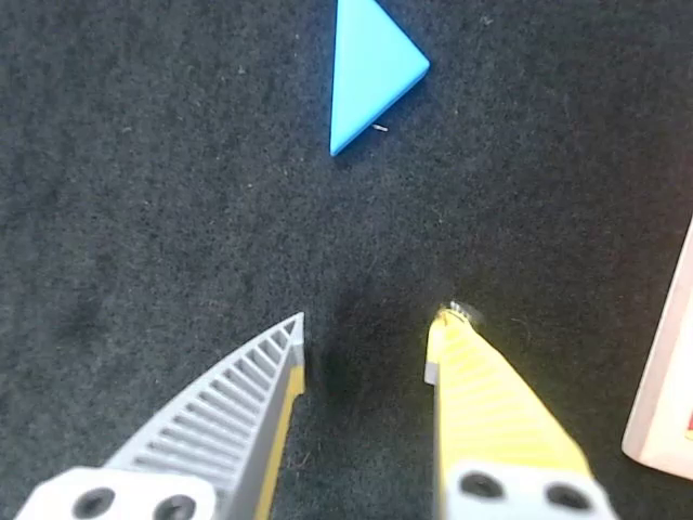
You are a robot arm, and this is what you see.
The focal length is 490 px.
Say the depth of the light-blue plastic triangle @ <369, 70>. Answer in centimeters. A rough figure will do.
13 cm
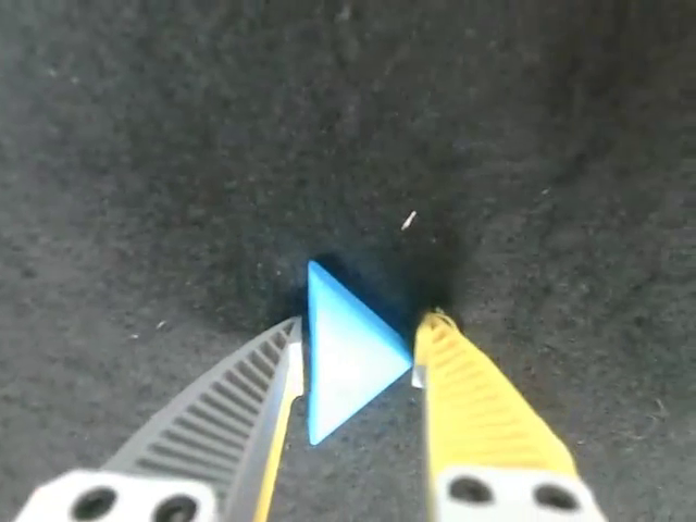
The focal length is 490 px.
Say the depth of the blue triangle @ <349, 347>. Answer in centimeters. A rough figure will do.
11 cm
